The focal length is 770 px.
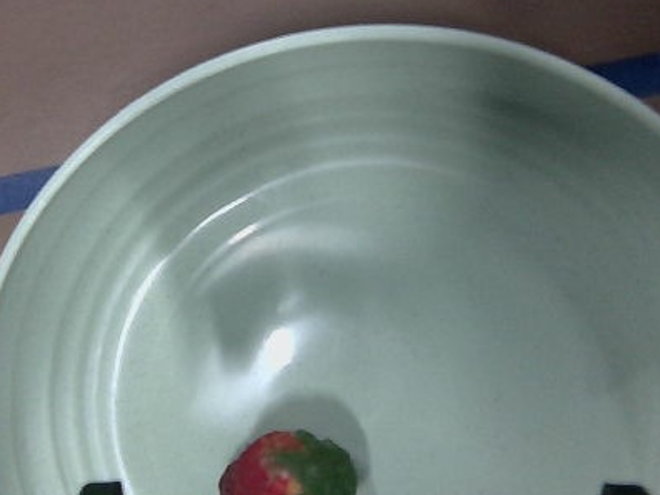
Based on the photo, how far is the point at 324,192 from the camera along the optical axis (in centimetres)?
19.2

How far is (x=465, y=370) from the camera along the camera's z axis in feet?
0.658

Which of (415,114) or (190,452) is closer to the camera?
(415,114)

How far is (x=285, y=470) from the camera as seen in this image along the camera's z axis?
185 millimetres

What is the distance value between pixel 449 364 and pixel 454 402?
10mm

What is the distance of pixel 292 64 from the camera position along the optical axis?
0.175 m

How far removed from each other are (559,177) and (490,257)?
25 millimetres

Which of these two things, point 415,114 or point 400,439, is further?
point 400,439

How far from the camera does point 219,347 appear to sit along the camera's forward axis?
0.200 metres

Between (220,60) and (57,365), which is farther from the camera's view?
(57,365)

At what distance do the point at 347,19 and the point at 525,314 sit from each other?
8.6cm

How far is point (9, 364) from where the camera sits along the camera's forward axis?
189 millimetres

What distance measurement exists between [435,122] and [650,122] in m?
0.047

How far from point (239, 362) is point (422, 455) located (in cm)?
5.4

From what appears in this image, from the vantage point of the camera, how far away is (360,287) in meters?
0.197

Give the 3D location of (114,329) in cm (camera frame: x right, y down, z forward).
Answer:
(-5.6, 2.1, 19.7)

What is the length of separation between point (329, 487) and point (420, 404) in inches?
1.29

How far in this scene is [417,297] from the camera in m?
0.197

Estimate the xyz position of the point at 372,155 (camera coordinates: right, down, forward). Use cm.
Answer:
(1.0, -2.2, 18.9)

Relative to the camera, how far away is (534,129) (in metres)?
0.182

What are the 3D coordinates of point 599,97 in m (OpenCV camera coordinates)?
(0.059, -0.033, 0.174)
